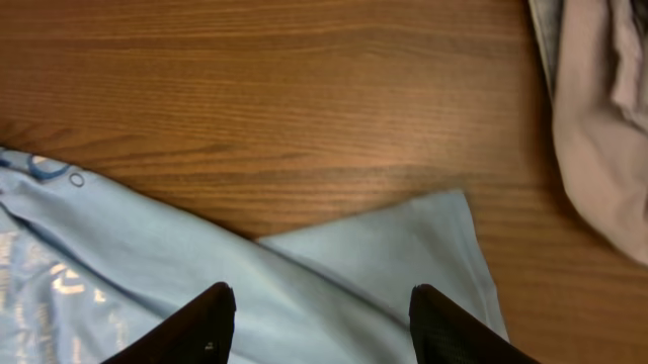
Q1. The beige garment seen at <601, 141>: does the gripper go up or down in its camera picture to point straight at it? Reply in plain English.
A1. Go up to aim at the beige garment seen at <601, 141>.

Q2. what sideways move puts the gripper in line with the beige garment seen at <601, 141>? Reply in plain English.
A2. Estimate: 142 millimeters to the right.

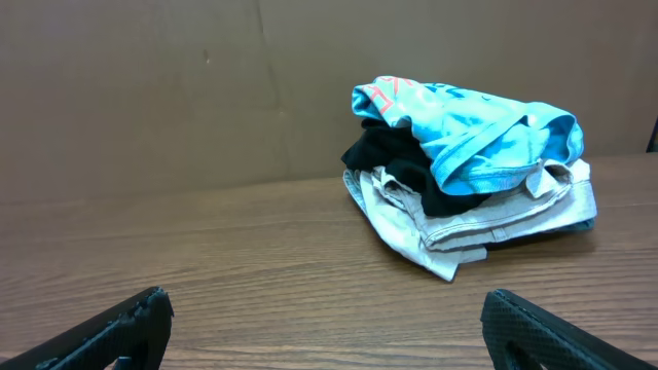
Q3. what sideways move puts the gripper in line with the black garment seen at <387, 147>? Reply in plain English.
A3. Estimate: 77 millimeters to the right.

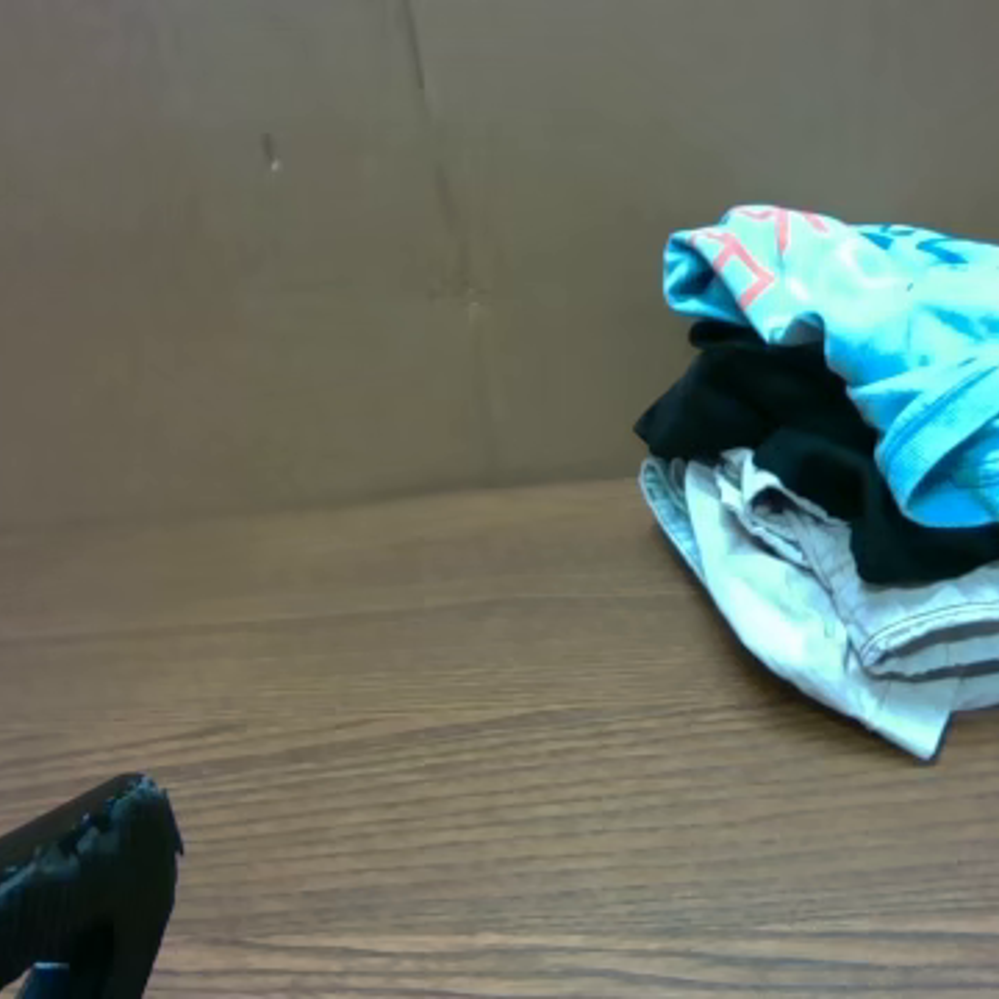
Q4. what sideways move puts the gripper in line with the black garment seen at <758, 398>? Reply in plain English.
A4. Estimate: 77 millimeters to the right.

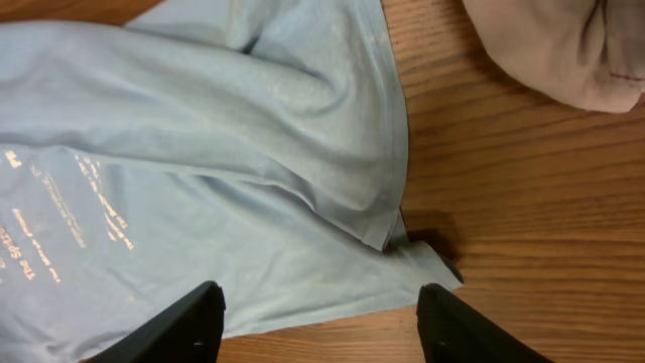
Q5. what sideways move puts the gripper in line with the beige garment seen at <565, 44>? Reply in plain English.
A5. Estimate: 105 millimeters to the right.

